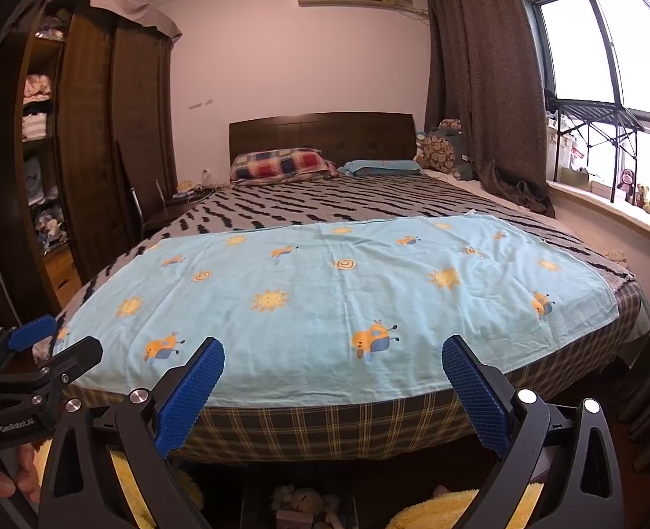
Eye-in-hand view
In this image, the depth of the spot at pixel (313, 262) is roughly 0.54m.
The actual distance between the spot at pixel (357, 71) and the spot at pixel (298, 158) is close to 0.97m.
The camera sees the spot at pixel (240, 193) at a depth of 1.51m.
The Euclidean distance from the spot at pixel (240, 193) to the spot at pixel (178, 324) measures 1.28m.
